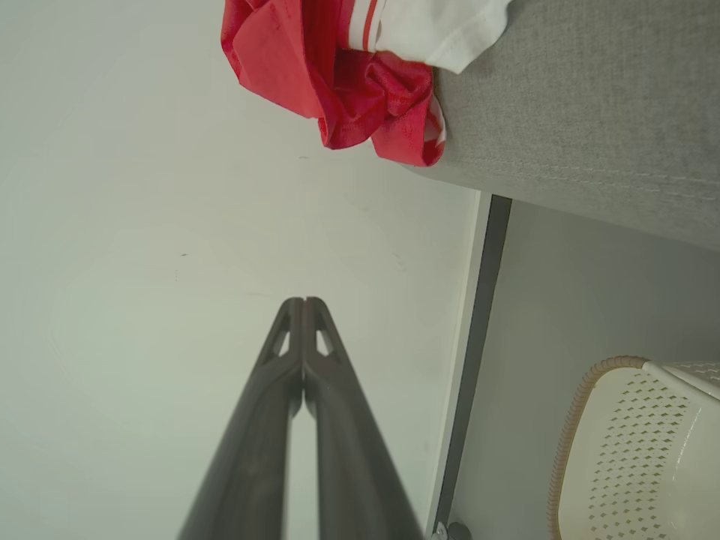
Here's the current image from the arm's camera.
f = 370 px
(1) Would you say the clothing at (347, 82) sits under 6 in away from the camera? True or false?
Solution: False.
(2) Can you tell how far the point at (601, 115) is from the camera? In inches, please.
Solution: About 6.1 in.
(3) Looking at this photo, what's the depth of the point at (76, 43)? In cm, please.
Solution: About 46.2 cm.
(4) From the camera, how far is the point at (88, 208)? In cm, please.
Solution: About 53.3 cm.
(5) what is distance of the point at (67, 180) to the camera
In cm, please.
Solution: About 51.2 cm.
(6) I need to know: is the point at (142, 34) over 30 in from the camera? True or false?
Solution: False.
